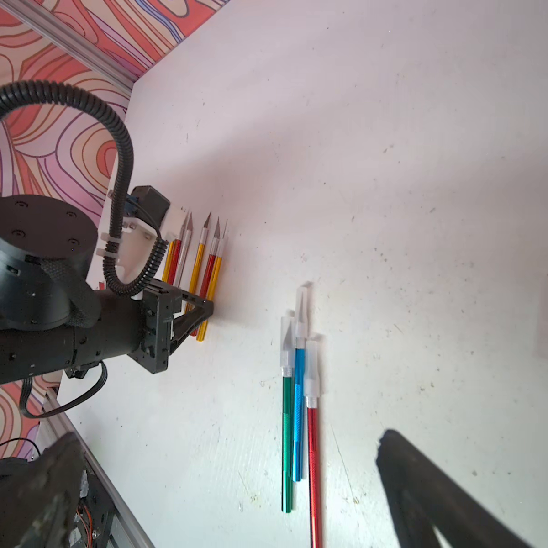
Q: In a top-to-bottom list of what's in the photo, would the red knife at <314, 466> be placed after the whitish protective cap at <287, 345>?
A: yes
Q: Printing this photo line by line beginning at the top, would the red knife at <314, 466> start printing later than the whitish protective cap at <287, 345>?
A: yes
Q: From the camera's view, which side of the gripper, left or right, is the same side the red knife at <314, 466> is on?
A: right
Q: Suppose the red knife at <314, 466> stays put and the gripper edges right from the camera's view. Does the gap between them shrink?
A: yes
